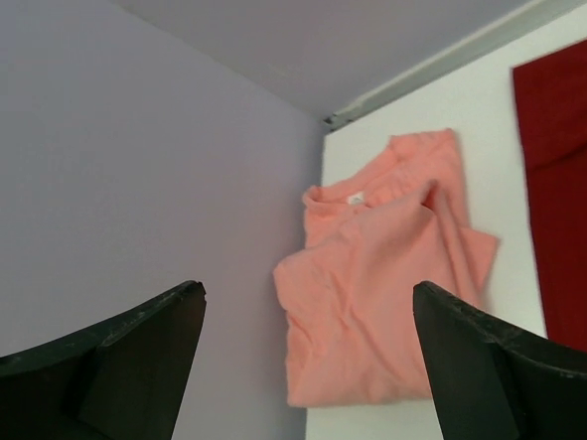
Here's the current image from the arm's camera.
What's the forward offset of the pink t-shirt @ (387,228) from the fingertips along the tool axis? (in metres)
0.165 m
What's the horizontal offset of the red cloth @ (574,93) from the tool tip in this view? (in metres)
0.220 m right
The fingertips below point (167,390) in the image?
no
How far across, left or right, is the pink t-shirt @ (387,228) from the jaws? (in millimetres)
71 mm right
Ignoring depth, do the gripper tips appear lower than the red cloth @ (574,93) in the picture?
yes
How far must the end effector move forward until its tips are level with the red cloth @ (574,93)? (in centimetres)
21.9 cm
